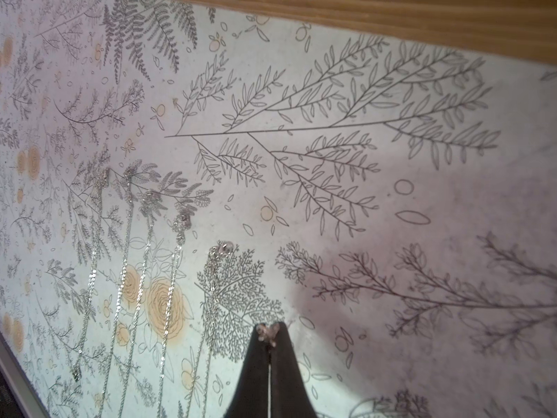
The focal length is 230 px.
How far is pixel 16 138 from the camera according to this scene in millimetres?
289

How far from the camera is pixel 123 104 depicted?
0.18m

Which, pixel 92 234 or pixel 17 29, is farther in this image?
pixel 17 29

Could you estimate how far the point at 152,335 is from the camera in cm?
16.4

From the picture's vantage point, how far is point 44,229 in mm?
249

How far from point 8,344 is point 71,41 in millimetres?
366

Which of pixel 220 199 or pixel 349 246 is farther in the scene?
pixel 220 199

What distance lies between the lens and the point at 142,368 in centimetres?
17.0

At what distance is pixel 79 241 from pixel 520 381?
29.9 cm

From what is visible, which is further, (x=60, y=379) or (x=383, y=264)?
(x=60, y=379)

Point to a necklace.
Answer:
(268, 334)

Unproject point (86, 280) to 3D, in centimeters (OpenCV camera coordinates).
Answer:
(-17.6, 6.1, 20.7)

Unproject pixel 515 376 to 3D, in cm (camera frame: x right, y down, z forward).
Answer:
(7.7, 5.1, 8.1)

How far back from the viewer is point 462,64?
8.7 cm

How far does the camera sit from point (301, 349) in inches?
4.49

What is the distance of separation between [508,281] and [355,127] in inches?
2.88

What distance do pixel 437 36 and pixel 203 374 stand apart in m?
0.19

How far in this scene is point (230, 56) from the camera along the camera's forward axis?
13.3 cm
